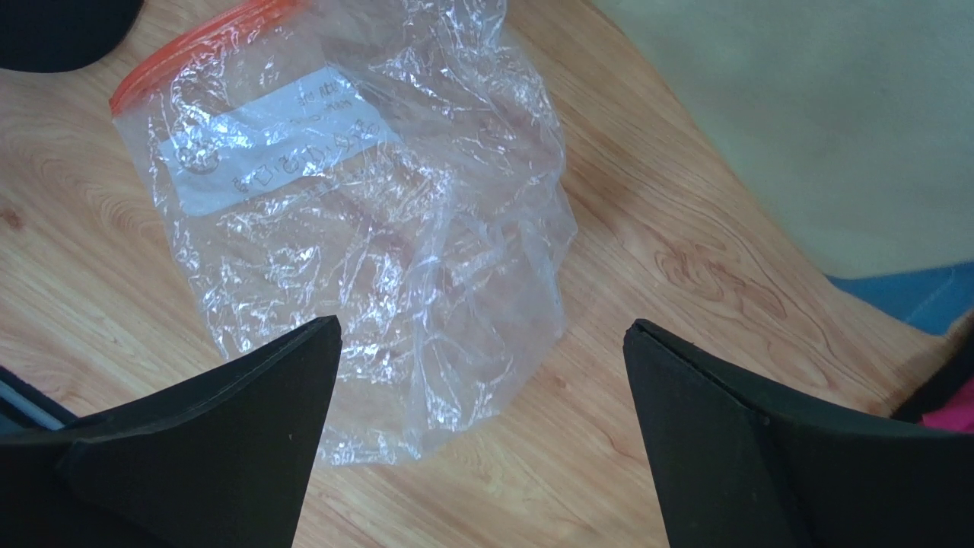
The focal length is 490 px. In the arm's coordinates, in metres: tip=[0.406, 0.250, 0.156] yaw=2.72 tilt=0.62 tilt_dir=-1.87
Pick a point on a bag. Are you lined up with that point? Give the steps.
Bag: at (377, 251)
Where the gripper would land if lowered straight down: (504, 238)
Gap right in the image: about -0.076 m
Gap up in the image: about -0.009 m
Image right, in the arm's axes = (cos(yaw), sin(yaw)) = (cos(2.72), sin(2.72)) = (-0.912, 0.409)
Image up, in the arm's axes = (-sin(yaw), cos(yaw)) = (-0.409, -0.912)
Move = gap right * image right + gap up * image up = -0.076 * (-0.912, 0.409) + (-0.009) * (-0.409, -0.912) = (0.073, -0.023) m
Goal = tip + move = (0.406, 0.250) + (0.073, -0.023) = (0.479, 0.227) m
Distance to move = sqrt(0.073^2 + (-0.023)^2) = 0.077 m
Lined up (within 0.02 m)? 0.077 >= 0.02, so no
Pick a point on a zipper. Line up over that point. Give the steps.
Zipper: at (194, 46)
Where the gripper would land if lowered straight down: (504, 238)
Gap right in the image: about -0.173 m
Gap up in the image: about 0.108 m
Image right, in the arm's axes = (cos(yaw), sin(yaw)) = (cos(2.72), sin(2.72)) = (-0.912, 0.409)
Image up, in the arm's axes = (-sin(yaw), cos(yaw)) = (-0.409, -0.912)
Move = gap right * image right + gap up * image up = -0.173 * (-0.912, 0.409) + 0.108 * (-0.409, -0.912) = (0.114, -0.169) m
Goal = tip + move = (0.406, 0.250) + (0.114, -0.169) = (0.520, 0.081) m
Distance to move = sqrt(0.114^2 + (-0.169)^2) = 0.204 m
Lined up before the move (within 0.02 m)? 0.204 >= 0.02, so no
